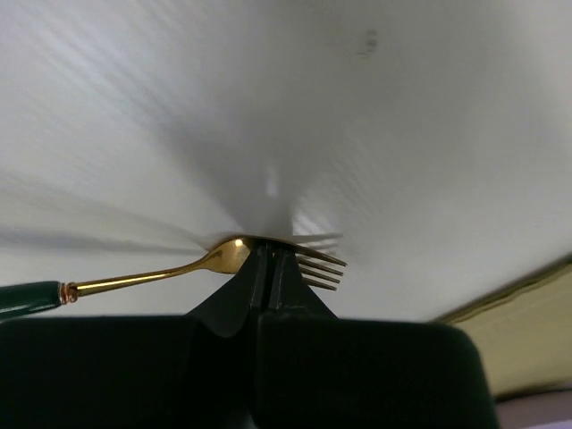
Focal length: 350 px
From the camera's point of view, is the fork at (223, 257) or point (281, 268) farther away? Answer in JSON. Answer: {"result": "fork at (223, 257)"}
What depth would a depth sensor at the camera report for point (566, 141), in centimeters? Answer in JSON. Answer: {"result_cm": 11.9}
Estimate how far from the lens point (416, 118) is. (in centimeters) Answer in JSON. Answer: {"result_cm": 11.2}
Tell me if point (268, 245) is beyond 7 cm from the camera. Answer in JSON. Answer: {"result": true}
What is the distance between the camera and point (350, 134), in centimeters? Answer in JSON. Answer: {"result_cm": 11.5}
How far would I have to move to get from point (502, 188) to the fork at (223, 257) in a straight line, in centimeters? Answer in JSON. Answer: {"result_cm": 11.2}
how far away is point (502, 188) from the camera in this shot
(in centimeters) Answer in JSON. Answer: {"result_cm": 13.1}
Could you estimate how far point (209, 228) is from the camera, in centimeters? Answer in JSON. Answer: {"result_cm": 14.0}
